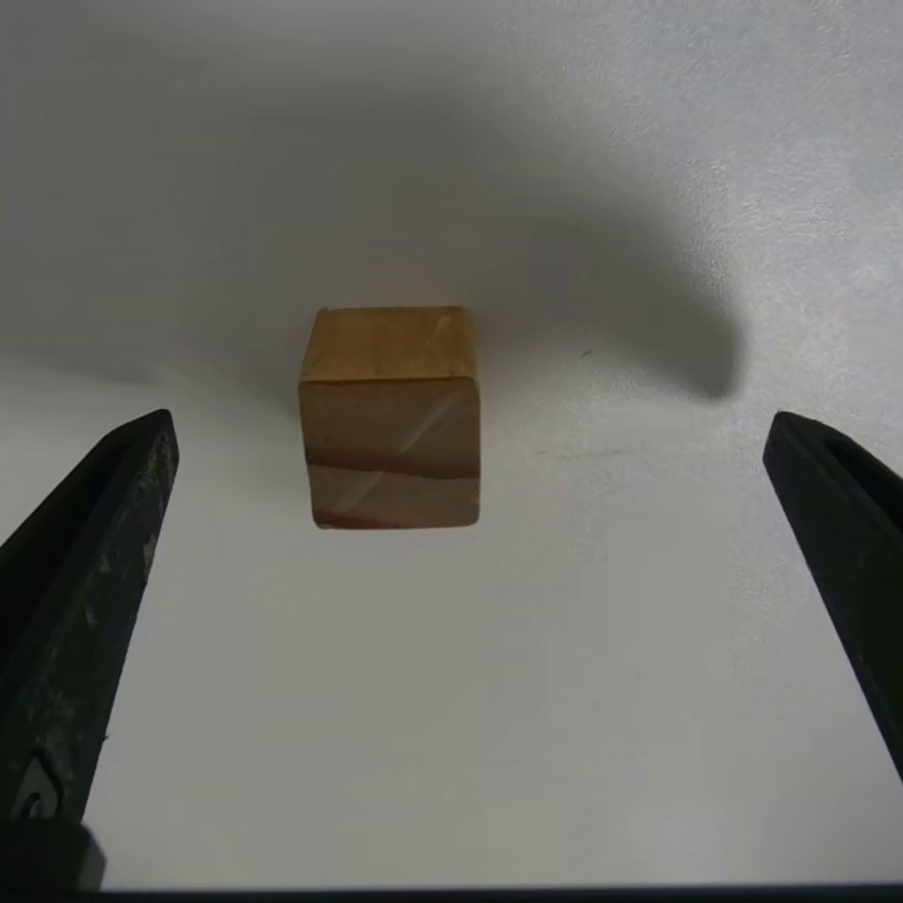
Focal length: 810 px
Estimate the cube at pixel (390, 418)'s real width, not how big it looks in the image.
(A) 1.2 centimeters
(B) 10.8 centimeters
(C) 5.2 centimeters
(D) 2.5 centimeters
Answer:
D
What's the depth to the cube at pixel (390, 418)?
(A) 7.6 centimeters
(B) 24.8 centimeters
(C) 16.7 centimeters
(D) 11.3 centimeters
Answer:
D
